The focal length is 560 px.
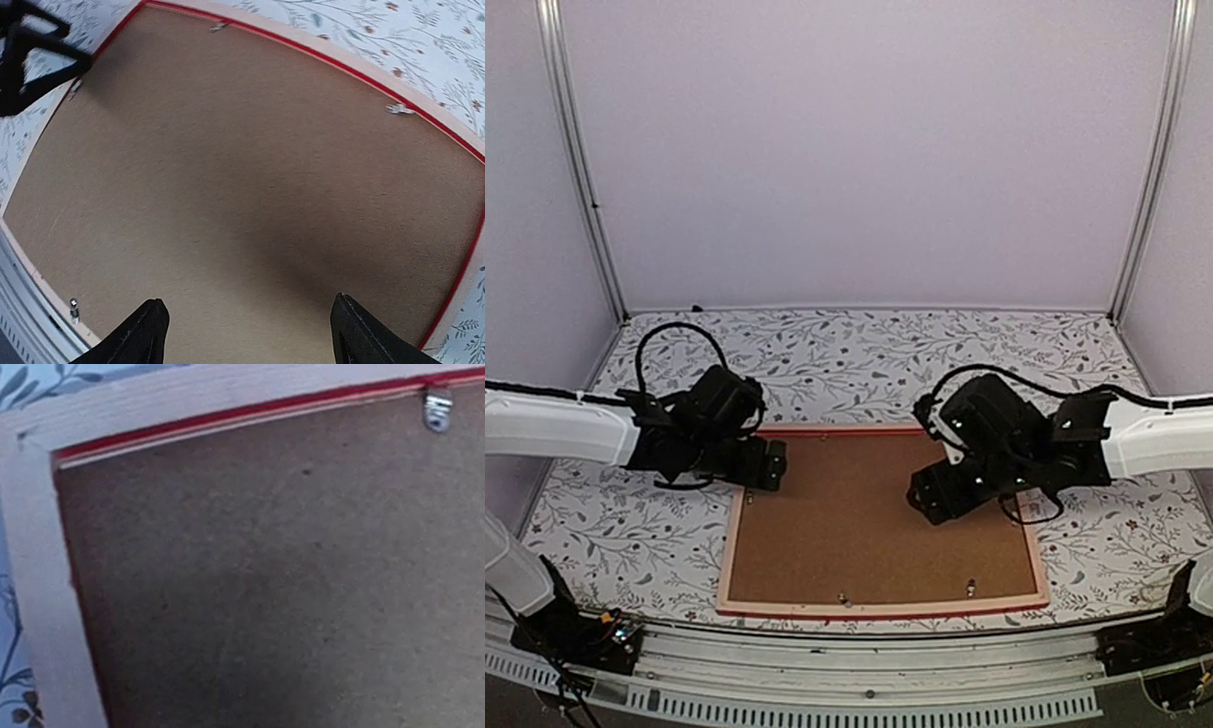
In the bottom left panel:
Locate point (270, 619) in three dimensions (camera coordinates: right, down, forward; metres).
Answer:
(0.007, 0.019, 0.144)

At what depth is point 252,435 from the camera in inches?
6.15

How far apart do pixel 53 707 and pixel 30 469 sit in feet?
0.200

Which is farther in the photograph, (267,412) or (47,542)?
(267,412)

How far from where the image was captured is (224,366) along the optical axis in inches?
5.91

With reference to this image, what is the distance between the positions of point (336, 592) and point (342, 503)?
0.98 inches

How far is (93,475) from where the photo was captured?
0.149 m

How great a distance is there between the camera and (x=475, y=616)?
14.9 centimetres

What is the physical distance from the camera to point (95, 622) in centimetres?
14.0

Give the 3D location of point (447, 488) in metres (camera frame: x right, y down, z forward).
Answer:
(0.060, -0.017, 0.158)

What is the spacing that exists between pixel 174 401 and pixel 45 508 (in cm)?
4.4

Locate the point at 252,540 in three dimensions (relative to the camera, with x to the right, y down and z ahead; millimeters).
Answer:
(3, -2, 149)

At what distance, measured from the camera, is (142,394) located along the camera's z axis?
146 millimetres

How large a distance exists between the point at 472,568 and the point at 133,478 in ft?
0.323

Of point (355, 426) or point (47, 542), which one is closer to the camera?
point (47, 542)

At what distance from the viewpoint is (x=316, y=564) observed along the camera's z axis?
0.149m

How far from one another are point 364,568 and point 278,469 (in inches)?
1.41

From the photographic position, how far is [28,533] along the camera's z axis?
0.135 metres

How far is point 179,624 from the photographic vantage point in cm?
14.2

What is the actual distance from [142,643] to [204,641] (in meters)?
0.016
